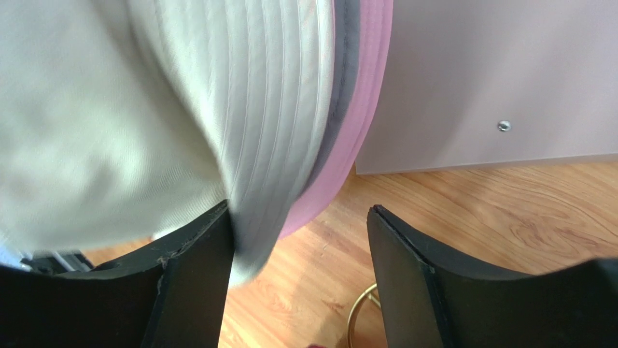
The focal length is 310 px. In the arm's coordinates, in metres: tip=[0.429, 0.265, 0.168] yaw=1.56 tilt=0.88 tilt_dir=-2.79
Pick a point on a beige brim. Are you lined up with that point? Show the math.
Beige brim: at (254, 218)
Going straight down, the gripper lands at: (303, 208)
Offset right in the image ≈ -0.013 m
Offset up in the image ≈ -0.001 m
Image right, in the arm's axes = (cos(yaw), sin(yaw)) = (cos(1.56), sin(1.56)) = (0.011, 1.000)
Image up, in the arm's axes = (-sin(yaw), cos(yaw)) = (-1.000, 0.011)
Move = offset right × image right + offset up × image up = -0.013 × (0.011, 1.000) + (-0.001) × (-1.000, 0.011) = (0.001, -0.013) m
New position = tip + move = (0.429, 0.265) + (0.001, -0.013) = (0.430, 0.252) m
Distance to move = √(0.001² + (-0.013)²) = 0.013 m
Lined up (within 0.02 m)? 0.013 < 0.02, so yes
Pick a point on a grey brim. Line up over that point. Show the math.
Grey brim: at (337, 123)
Going straight down, the gripper lands at: (303, 208)
Offset right in the image ≈ 0.023 m
Offset up in the image ≈ 0.038 m
Image right, in the arm's axes = (cos(yaw), sin(yaw)) = (cos(1.56), sin(1.56)) = (0.011, 1.000)
Image up, in the arm's axes = (-sin(yaw), cos(yaw)) = (-1.000, 0.011)
Move = offset right × image right + offset up × image up = 0.023 × (0.011, 1.000) + 0.038 × (-1.000, 0.011) = (-0.038, 0.023) m
New position = tip + move = (0.429, 0.265) + (-0.038, 0.023) = (0.391, 0.288) m
Distance to move = √((-0.038)² + 0.023²) = 0.044 m
Lined up before the move (within 0.02 m)? 0.044 ≥ 0.02, so no
